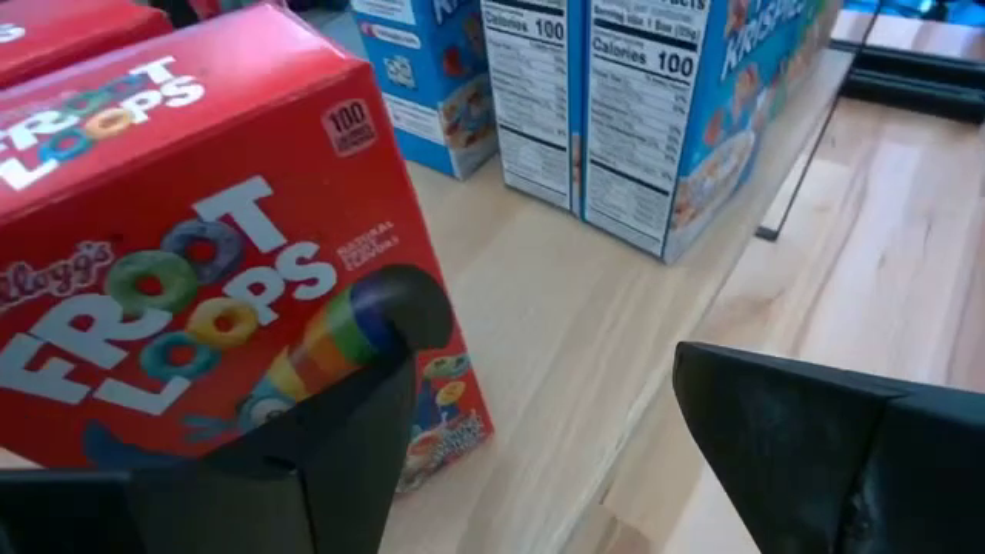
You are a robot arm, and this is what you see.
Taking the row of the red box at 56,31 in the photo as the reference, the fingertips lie below it.
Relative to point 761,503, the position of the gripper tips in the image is higher.
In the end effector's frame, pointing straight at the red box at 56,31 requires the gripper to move up.
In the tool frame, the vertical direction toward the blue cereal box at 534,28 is up.
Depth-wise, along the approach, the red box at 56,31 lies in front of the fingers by 0.8 cm.
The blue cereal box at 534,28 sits 11.7 cm from the gripper's fingertips.
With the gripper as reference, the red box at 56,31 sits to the left.
